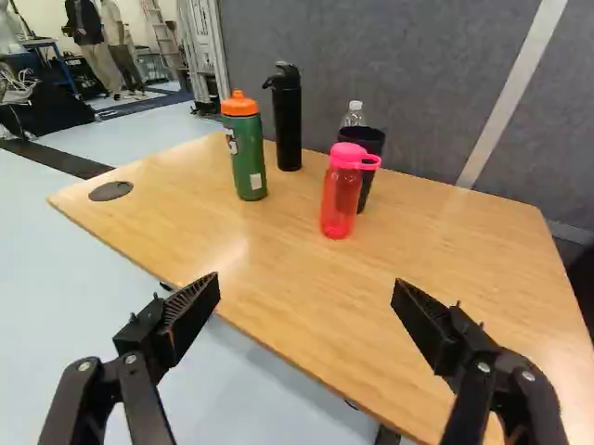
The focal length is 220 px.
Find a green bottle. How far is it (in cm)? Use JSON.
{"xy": [245, 153], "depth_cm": 44.7}
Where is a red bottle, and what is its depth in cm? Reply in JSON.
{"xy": [341, 196], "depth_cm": 37.5}
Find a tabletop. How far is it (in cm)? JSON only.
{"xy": [148, 194], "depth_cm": 52.8}
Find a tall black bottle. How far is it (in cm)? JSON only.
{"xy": [287, 120], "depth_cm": 55.8}
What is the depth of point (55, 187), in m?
1.846
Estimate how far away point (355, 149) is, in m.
0.341
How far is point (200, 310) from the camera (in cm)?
14.9
